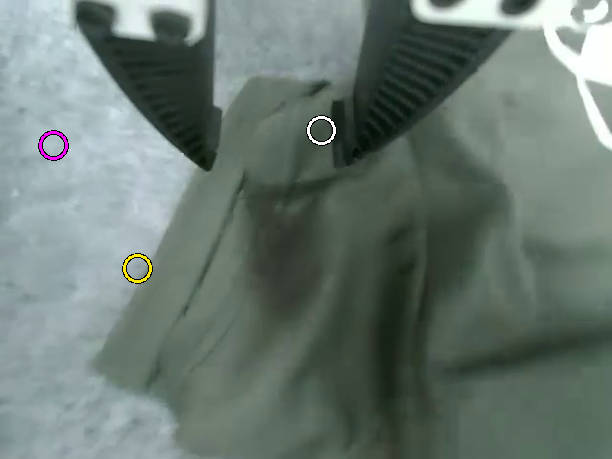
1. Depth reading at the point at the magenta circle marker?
I'd say 0.155 meters.
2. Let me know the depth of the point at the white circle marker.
It's 0.141 meters away.
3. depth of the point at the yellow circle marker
The point at the yellow circle marker sits about 0.142 meters away.
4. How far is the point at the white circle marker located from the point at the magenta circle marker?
Estimated: 0.096 meters.
